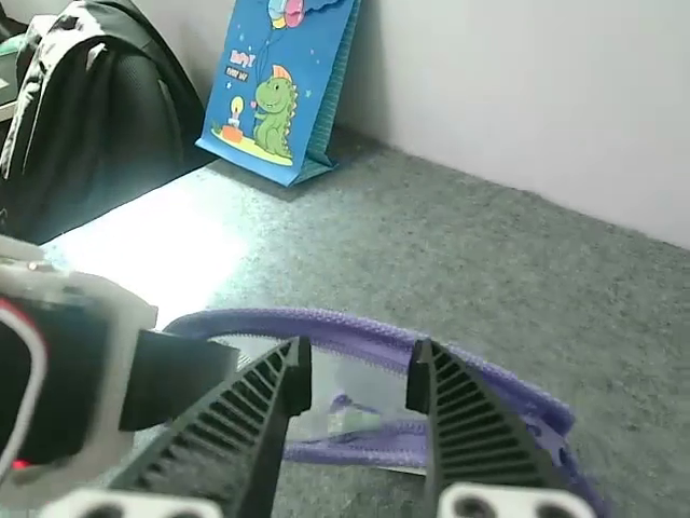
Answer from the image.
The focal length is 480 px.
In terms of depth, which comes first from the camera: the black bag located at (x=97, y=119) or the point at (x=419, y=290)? The point at (x=419, y=290)
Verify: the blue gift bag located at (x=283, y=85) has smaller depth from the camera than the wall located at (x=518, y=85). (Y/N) N
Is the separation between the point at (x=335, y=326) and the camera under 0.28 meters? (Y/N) Y
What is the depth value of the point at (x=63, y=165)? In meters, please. About 0.807 meters
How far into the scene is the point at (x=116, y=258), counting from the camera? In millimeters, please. About 515 millimeters
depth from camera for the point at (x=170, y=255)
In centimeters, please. About 50.7 centimeters
